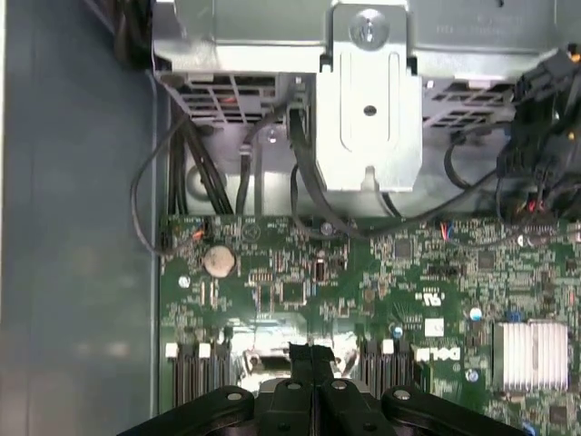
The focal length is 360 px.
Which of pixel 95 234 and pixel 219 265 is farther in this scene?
pixel 219 265

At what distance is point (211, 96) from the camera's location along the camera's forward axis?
7.71 inches

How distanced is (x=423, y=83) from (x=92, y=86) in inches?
6.01

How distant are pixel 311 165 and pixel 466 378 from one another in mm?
189

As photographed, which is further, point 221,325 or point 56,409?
point 221,325

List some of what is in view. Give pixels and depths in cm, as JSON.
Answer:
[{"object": "coin battery", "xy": [219, 262], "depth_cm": 23.4}, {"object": "finned heatsink", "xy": [526, 349], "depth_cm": 23.8}]

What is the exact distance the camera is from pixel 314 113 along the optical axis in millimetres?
165

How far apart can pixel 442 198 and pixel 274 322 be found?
0.486ft

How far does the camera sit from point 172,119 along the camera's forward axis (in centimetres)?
23.9

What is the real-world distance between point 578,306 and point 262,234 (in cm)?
22.5

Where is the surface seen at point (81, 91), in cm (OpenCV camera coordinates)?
(-8.7, -5.5, 14.9)

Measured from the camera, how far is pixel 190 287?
240mm

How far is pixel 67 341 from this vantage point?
13.7 cm

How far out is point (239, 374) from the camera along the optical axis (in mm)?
239

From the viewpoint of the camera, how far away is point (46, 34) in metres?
0.13

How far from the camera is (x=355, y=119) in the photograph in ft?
0.53

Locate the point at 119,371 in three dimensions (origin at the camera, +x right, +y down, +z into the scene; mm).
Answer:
(-88, 76, 184)
